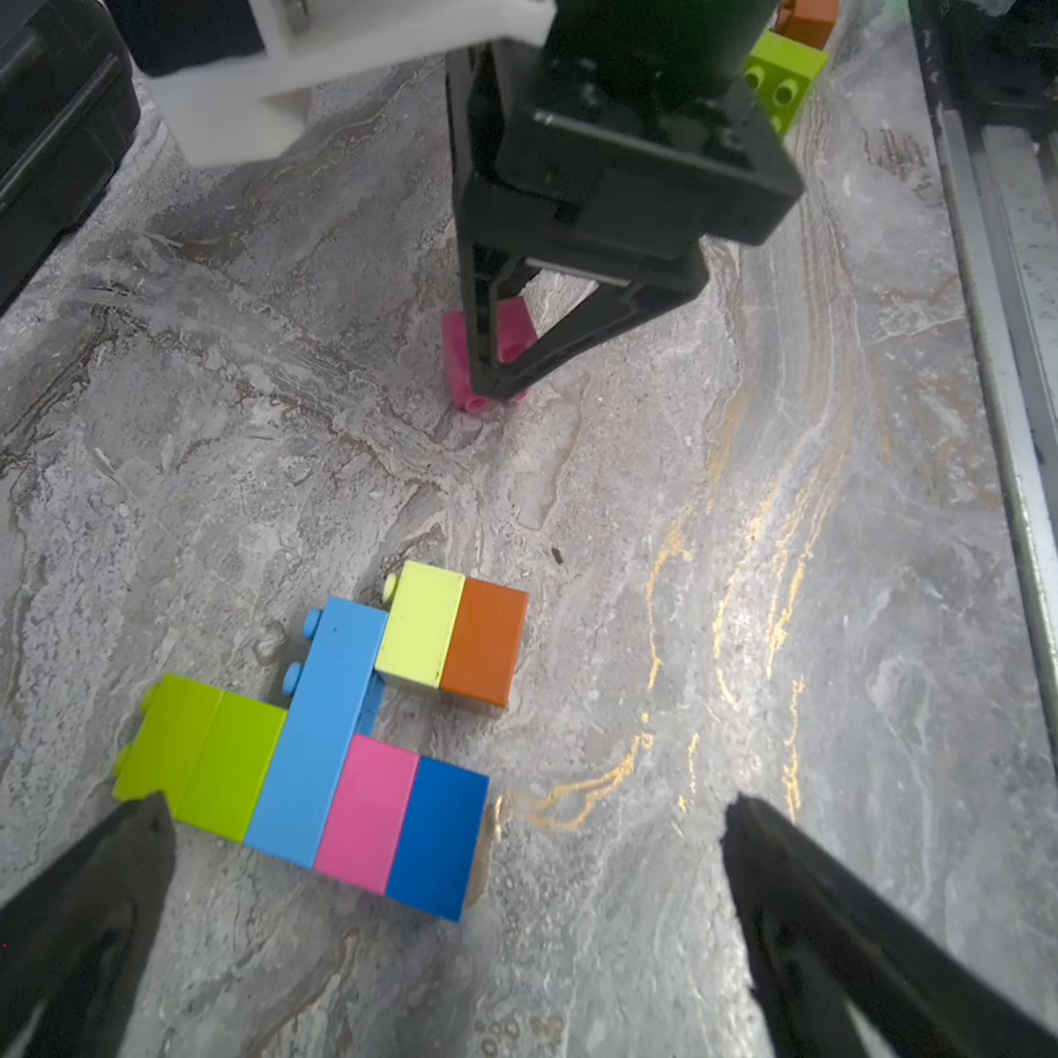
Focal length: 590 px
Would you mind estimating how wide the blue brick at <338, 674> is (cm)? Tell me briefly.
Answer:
1.8 cm
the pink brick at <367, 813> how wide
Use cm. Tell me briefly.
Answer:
Approximately 1.8 cm.
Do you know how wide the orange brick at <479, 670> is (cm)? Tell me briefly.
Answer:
1.9 cm or so.
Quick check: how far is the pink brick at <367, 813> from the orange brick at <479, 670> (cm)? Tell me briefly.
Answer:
Somewhere around 4.5 cm.
